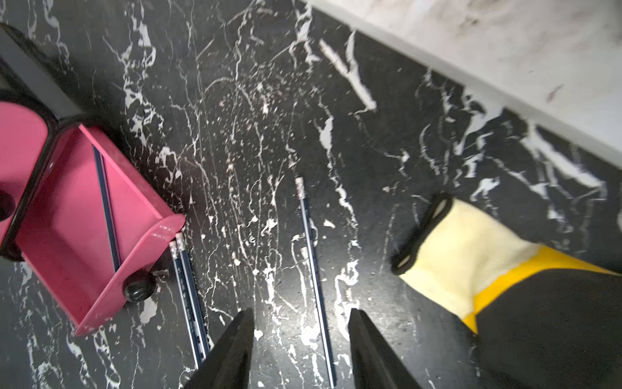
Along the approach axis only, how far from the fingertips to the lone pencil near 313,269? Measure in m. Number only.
0.096
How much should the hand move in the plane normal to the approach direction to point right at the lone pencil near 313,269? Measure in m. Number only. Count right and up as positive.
0.009, -0.064
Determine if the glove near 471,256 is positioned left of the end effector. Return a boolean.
False
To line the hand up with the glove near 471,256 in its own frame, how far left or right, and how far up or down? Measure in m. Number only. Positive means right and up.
0.131, -0.026
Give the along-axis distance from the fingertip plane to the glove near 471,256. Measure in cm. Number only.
7.1
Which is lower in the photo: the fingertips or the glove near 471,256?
The fingertips
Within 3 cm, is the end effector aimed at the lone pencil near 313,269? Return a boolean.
False
